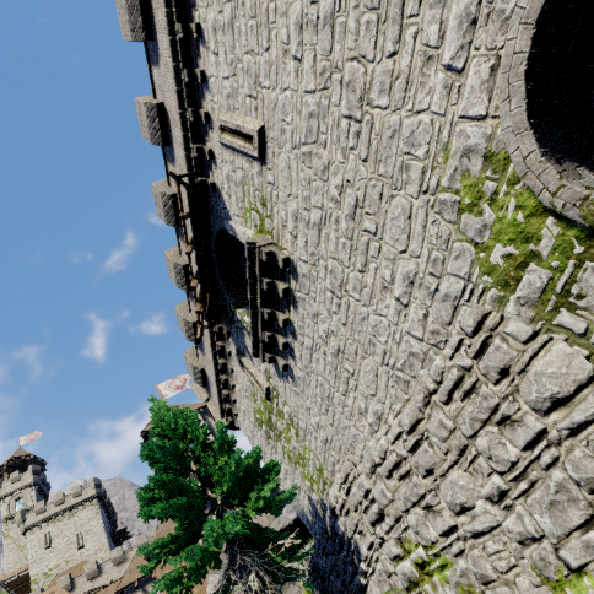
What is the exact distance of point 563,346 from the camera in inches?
200

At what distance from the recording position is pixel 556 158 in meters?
4.79

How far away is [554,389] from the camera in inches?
198

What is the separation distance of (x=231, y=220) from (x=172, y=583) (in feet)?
32.9

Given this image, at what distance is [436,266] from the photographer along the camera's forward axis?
6.45m

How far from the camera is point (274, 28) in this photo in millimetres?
8201

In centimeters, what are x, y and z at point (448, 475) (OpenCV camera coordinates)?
(258, 310, 674)

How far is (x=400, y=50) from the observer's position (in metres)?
6.00

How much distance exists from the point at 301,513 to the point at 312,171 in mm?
13118

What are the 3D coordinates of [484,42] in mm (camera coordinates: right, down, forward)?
(2134, -2916, 5060)

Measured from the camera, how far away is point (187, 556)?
326 inches

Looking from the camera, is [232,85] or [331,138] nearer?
[331,138]

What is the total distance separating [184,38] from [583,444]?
1274cm

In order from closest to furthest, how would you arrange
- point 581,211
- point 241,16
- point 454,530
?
point 581,211
point 454,530
point 241,16

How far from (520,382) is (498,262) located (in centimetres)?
164

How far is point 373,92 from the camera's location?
6.58 metres

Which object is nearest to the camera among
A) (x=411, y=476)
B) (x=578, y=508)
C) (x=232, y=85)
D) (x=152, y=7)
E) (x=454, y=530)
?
(x=578, y=508)

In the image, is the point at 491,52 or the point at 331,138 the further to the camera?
the point at 331,138

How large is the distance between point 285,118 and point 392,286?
4.30 metres

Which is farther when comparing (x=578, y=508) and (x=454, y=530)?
(x=454, y=530)

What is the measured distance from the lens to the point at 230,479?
10.5 metres

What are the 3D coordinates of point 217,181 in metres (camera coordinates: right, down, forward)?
(-2.55, -3.59, 12.58)

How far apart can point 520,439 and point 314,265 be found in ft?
17.6
